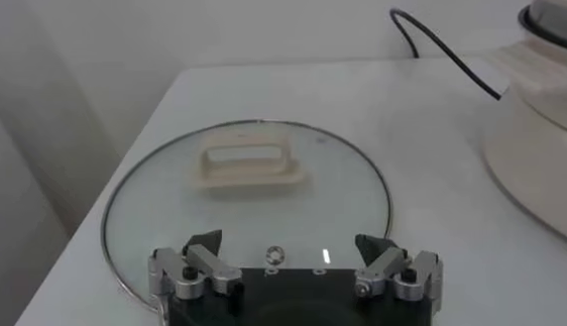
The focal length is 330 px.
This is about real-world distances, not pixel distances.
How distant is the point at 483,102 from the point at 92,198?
0.835 meters

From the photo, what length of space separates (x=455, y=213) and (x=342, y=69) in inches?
14.04

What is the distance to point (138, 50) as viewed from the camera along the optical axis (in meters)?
0.591

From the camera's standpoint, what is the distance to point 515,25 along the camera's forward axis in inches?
24.07

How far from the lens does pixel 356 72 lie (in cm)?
58.0

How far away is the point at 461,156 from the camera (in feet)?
1.236

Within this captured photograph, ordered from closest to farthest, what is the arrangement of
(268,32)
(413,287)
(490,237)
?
(413,287)
(490,237)
(268,32)

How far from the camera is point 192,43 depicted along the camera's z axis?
59.1cm

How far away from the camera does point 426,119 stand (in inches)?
17.49

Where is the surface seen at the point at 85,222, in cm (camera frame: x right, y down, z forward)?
(-18.9, 5.7, 30.8)

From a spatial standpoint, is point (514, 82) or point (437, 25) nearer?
point (514, 82)

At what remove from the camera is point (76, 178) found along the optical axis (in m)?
0.755

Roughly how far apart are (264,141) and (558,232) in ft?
0.860

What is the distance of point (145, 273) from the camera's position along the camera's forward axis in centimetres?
25.6

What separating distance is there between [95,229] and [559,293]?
37.7 cm

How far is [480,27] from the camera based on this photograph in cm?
60.9

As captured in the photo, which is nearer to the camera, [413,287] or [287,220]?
[413,287]

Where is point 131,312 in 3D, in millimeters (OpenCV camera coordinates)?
(-109, 107, 234)

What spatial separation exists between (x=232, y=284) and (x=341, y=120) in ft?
1.084

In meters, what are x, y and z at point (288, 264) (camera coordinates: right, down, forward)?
(0.003, 0.080, 0.262)

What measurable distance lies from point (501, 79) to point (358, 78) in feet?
0.791

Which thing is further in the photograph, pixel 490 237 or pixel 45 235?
pixel 45 235

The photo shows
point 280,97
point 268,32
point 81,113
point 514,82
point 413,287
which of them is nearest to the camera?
point 413,287
